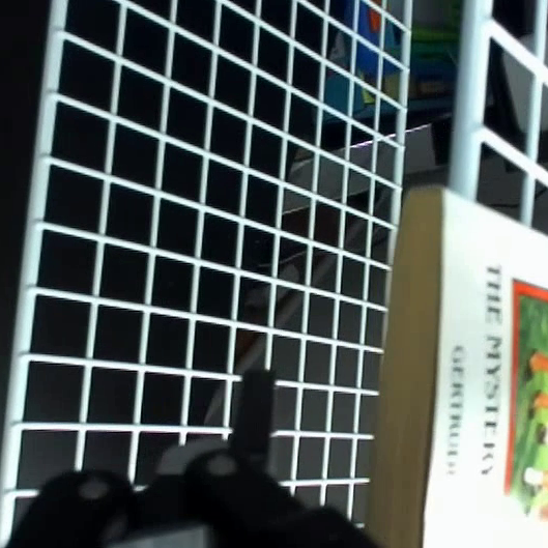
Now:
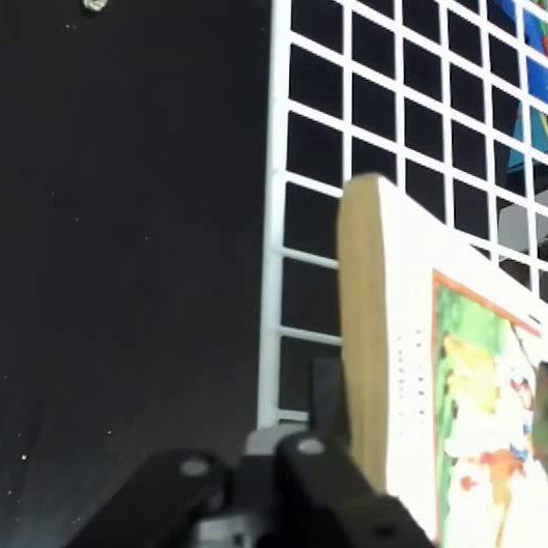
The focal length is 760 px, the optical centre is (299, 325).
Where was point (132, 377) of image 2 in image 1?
out of view
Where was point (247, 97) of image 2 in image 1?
[28, 38]
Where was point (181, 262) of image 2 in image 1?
out of view
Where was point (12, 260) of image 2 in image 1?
out of view
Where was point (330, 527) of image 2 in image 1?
on the gripper
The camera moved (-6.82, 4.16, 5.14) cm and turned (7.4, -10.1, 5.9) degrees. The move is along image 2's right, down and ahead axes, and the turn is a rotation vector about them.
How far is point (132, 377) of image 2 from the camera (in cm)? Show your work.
Match in image 1: out of view, so can't triangulate
Depth by eye ≈ 41.5 cm
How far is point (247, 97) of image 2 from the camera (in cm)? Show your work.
Match in image 1: (28, 38)
Lens distortion: small
With the camera's turn undone = (28, 38) rotated by (-7.4, 10.1, -5.9) degrees = (158, 176)
Disparity in x = 158 − 247 = -89 px
Pixels from centre = 158 − 299 = -141 px
Depth = (focal length × move right − pixels from centre × move ahead) ÷ disparity = (760 × (-6.82) − (-141) × 5.14) ÷ (-89) = (-5183.2 − (-724.74)) ÷ (-89) = -4458.46 ÷ (-89) = 50.1 cm
